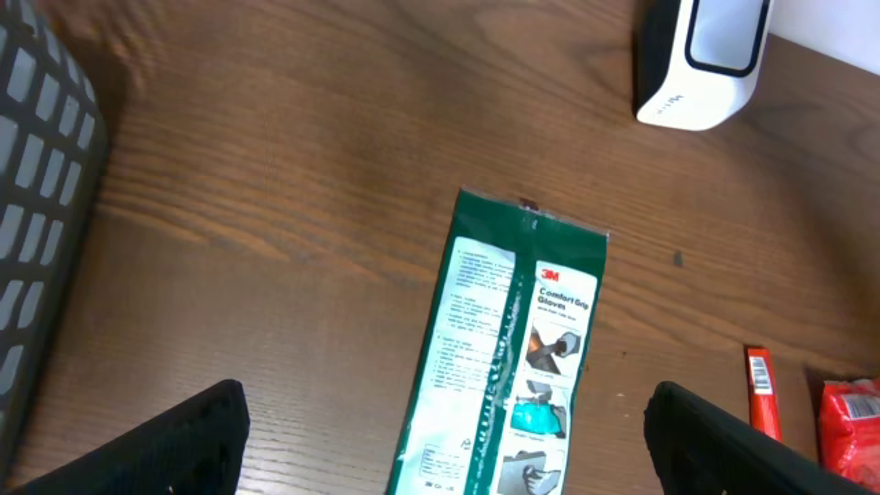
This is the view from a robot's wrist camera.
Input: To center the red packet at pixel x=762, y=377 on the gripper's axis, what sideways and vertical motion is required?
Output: right 29.4 cm; down 21.5 cm
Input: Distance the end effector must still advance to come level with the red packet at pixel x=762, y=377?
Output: roughly 24.4 cm
